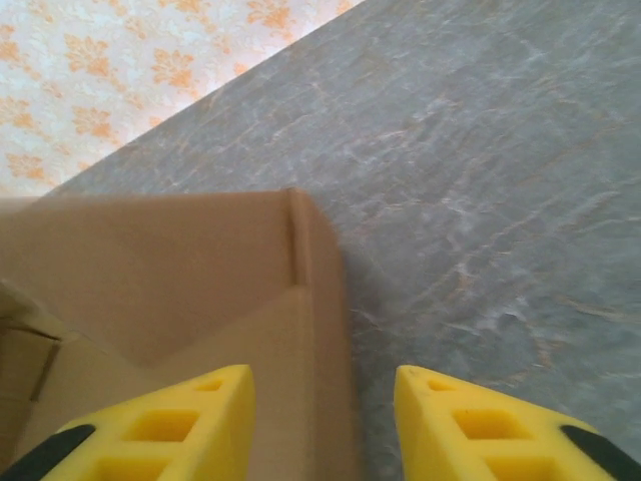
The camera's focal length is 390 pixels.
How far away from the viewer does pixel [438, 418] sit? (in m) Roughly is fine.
0.07 metres or so.

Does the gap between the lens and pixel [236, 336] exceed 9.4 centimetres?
yes

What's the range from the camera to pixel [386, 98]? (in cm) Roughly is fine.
Looks like 30 centimetres.

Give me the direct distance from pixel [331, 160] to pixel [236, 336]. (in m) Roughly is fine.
Looks like 0.14 metres.

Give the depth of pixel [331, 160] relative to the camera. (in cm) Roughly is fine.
That's 29 centimetres.

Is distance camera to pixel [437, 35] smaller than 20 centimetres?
no

